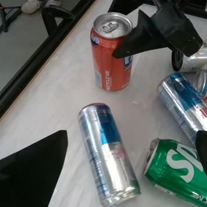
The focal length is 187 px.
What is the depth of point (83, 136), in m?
0.271
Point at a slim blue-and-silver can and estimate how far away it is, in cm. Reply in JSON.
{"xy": [106, 151], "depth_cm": 23.5}
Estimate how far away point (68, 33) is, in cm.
42.1
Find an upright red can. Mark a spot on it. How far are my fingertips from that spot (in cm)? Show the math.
Where the fingertips would meet: at (130, 137), depth: about 11.0 cm
Upright red can: at (110, 51), depth: about 25.3 cm
Forward = object depth - fingertip depth = 25.3 - 11.0 = 14.3 cm
Right of the fingertips: about -1.4 cm
Down from the fingertips: about -9.2 cm
Distance = sqrt(forward^2 + right^2 + down^2) = sqrt(14.3^2 + (-1.4)^2 + (-9.2)^2) = 17.1 cm
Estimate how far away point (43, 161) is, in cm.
7.8
